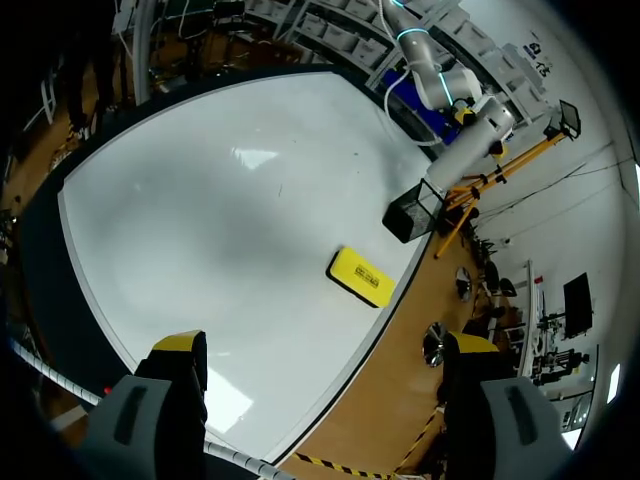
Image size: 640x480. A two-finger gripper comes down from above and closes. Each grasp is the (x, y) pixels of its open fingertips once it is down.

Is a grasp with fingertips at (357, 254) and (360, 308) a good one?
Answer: Yes

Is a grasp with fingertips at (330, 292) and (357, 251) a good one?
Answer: Yes

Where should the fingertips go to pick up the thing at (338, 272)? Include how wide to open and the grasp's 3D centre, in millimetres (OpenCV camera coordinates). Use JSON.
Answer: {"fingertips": [[332, 294], [355, 248]], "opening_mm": 89, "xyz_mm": [30, 39, 320]}

